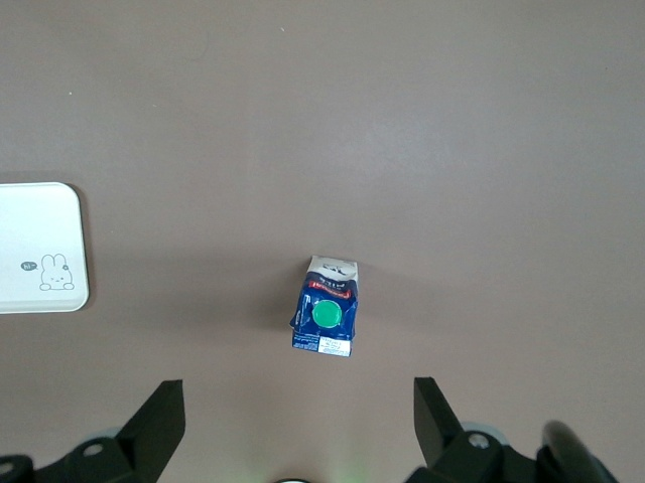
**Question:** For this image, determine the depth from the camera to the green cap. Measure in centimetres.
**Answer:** 45.5 cm

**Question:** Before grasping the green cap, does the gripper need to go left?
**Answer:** no

